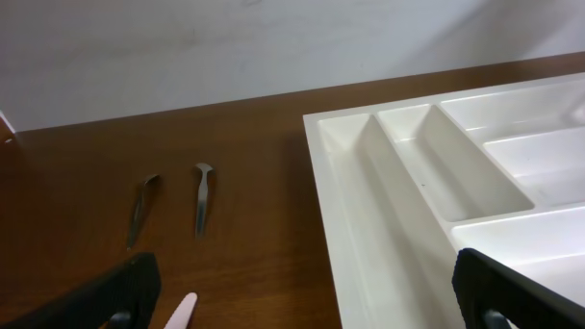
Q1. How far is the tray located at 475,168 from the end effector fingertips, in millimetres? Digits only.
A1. 301

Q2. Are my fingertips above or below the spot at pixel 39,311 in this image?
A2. above

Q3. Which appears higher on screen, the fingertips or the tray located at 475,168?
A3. the tray located at 475,168

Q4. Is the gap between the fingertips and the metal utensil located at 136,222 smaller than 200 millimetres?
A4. no

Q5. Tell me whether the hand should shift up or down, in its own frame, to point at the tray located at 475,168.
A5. down

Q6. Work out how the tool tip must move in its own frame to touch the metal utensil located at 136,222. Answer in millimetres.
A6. left: 197, down: 151 and forward: 213

